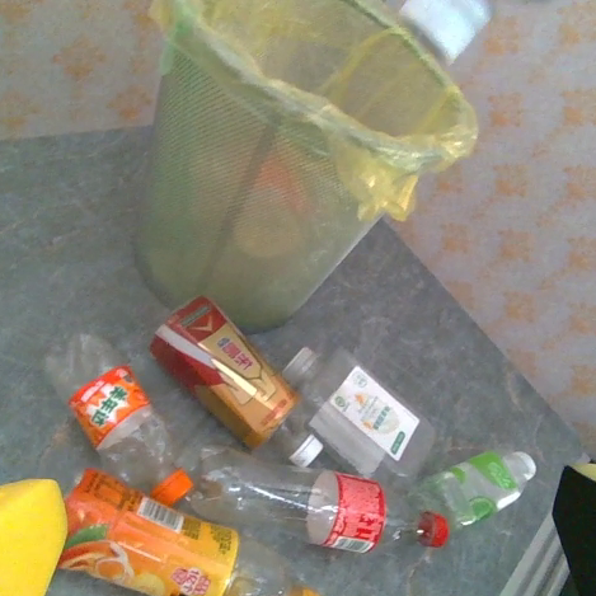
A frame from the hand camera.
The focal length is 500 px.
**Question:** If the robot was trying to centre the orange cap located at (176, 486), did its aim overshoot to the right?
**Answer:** yes

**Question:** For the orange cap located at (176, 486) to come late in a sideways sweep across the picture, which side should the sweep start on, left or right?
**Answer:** right

